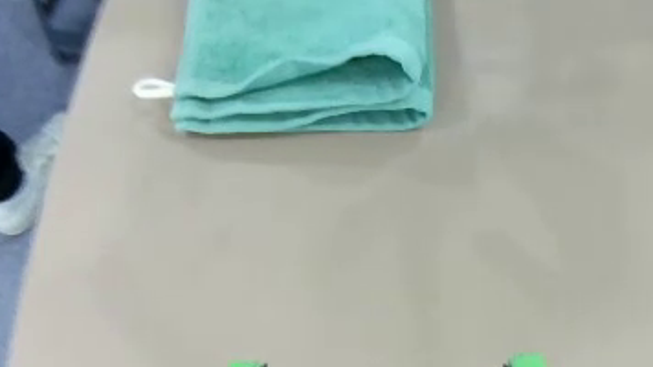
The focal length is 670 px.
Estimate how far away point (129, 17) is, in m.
0.471
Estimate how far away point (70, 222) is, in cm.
40.2
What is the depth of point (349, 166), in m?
0.418
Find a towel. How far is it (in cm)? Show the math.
Location: (305, 37)
Edges: (186, 29), (430, 26)
Apparent size = sqrt((430 - 186)^2 + (29 - 26)^2) = 244 px
Real size: about 16.9 cm
Depth = focal length * real size / apparent size = 670 * 16.9 / 244 = 46.4 cm
